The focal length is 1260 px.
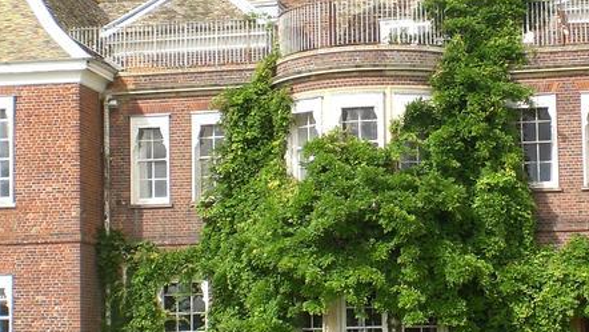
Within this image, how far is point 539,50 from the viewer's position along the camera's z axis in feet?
79.4

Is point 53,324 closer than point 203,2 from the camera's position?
Yes

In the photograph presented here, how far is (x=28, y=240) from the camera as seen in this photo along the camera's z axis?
2476 cm

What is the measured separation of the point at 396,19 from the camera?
24.5 metres

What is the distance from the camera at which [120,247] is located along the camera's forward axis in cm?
2539

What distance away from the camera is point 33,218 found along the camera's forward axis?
24.8 meters

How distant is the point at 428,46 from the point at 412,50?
425 millimetres

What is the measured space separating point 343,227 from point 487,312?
3220mm

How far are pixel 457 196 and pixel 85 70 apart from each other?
7.70m

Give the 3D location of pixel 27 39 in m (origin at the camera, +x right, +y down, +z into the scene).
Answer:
(-5.28, -2.50, 25.62)

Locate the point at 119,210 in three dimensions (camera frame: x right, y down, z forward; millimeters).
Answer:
(-3534, 897, 25812)

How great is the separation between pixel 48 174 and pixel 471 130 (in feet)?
26.9

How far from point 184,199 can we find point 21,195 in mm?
3161

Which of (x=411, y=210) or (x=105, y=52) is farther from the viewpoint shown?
(x=105, y=52)

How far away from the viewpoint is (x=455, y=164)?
75.6 ft

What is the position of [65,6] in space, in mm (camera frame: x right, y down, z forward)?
(-5020, -3512, 28463)

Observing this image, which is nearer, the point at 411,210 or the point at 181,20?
the point at 411,210

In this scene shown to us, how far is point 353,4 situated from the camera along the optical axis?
24.7 meters

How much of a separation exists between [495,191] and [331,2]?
16.2 ft

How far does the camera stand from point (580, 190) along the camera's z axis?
938 inches

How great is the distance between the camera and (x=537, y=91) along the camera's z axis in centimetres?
2426
